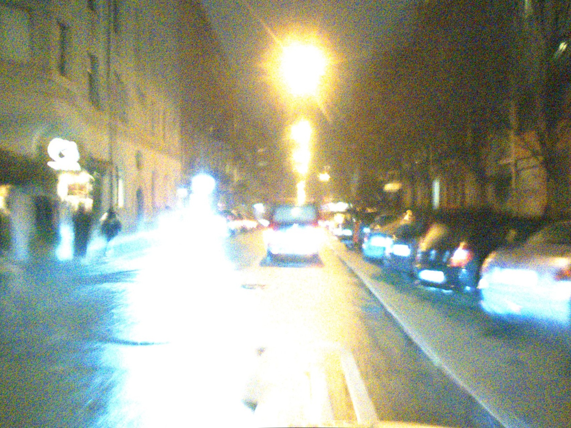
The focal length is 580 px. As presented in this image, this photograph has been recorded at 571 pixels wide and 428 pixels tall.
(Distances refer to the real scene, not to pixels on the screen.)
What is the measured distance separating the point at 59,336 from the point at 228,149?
190ft

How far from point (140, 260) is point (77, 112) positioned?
5276 mm

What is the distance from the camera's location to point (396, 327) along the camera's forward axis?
826 cm

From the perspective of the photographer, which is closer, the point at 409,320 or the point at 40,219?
the point at 409,320

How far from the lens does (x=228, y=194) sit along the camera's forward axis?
61.7 m

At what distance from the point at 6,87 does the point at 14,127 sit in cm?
121

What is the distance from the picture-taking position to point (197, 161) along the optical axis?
1711 inches

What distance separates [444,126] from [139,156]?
15339 millimetres

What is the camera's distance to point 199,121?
47.0 metres

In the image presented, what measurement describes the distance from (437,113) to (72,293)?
19238 mm

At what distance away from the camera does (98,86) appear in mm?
24041

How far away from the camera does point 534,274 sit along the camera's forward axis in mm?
6769

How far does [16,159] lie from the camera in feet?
56.7

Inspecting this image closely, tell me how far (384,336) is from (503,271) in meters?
1.72

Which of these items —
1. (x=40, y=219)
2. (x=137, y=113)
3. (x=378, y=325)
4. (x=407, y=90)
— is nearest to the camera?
(x=378, y=325)

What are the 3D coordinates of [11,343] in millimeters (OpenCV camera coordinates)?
(-3330, 1506, 7130)

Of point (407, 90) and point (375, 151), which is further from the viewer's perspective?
point (375, 151)

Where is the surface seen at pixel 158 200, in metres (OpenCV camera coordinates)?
(-7.31, -0.72, 33.42)

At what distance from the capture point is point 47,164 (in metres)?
18.2

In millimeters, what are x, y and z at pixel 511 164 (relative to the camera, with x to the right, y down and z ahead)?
(13126, -2719, 33101)

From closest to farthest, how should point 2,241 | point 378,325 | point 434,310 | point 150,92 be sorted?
point 378,325 → point 434,310 → point 2,241 → point 150,92

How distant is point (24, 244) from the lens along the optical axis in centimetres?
1833

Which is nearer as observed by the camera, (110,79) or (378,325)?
(378,325)
